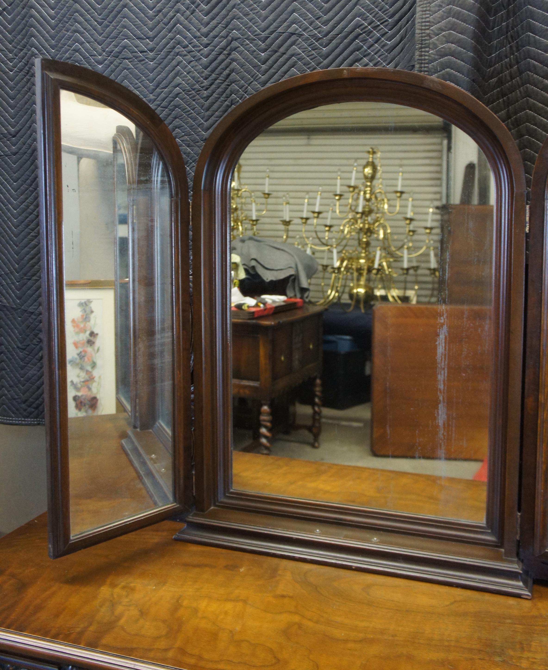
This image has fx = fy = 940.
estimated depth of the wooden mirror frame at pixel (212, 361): 5.0 feet
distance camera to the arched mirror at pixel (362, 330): 4.8 feet
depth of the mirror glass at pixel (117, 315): 4.9 feet
